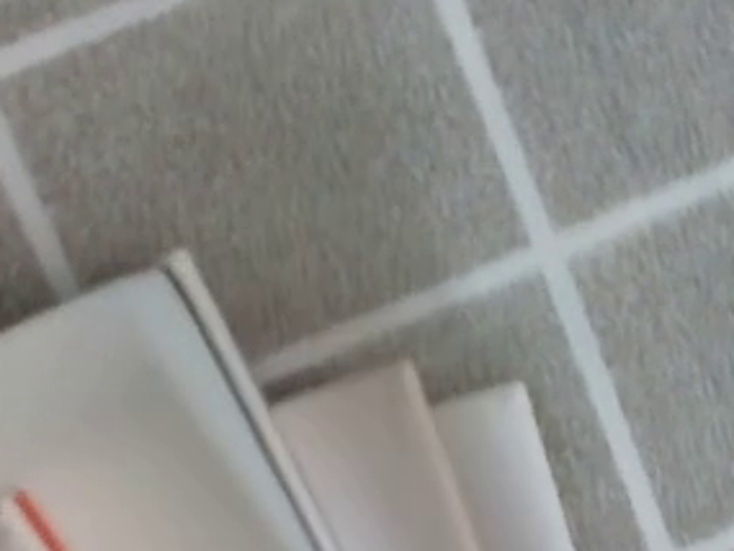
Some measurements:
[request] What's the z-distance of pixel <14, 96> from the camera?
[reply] ~0.164 m
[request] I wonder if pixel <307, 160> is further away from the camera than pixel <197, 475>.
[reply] Yes
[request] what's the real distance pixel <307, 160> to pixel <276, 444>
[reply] ~0.033 m
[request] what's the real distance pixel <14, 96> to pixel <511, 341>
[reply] ~0.057 m
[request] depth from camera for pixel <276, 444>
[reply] ~0.150 m
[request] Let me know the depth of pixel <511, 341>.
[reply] ~0.168 m
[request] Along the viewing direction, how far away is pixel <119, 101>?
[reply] ~0.164 m
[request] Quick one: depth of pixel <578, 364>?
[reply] ~0.169 m
